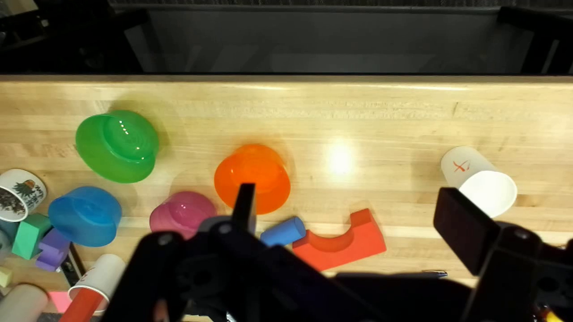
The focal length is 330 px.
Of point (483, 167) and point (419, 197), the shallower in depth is point (483, 167).
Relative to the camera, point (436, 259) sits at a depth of 24.8 inches.
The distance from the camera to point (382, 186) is 21.5 inches.
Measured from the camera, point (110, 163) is 20.9 inches away.
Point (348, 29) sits 52.4 inches from the camera.
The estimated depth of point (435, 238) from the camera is 23.6 inches.
